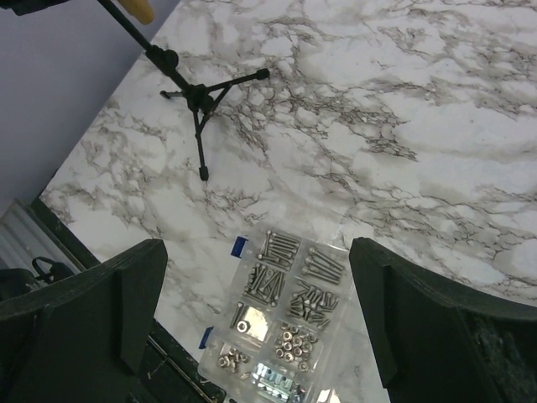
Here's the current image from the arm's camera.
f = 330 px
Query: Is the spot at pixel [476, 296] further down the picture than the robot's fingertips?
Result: Yes
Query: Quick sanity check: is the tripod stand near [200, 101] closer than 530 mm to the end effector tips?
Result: Yes
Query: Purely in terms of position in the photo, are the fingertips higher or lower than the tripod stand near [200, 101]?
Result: Lower
